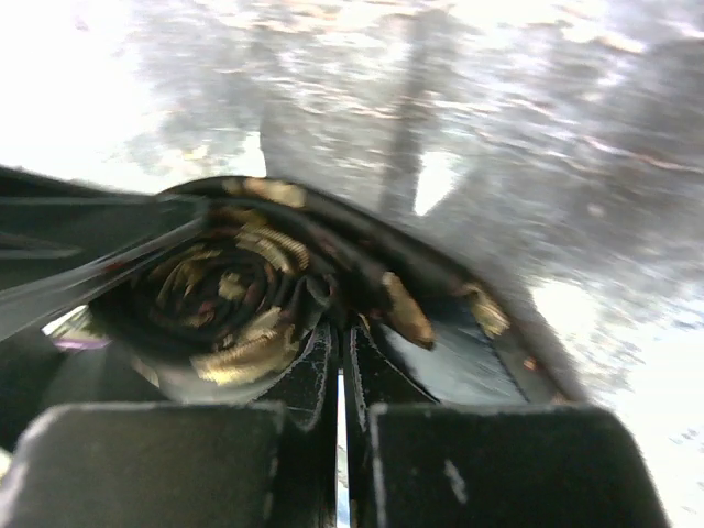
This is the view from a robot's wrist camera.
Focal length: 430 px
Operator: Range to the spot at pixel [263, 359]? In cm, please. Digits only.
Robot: 13
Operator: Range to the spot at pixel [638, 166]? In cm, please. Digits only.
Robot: 7
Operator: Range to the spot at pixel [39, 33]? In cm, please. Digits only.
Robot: 17
